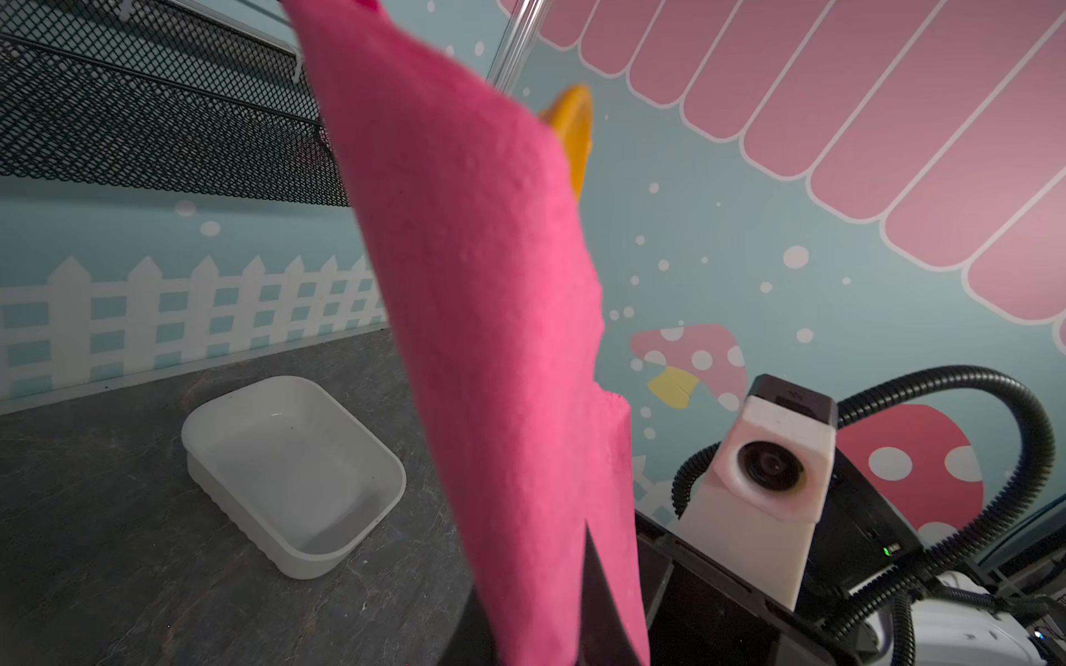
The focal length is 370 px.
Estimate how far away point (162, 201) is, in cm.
43.6
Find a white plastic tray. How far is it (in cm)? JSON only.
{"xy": [294, 468], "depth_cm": 50.6}
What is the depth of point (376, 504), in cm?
51.4
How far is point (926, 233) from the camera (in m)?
0.477
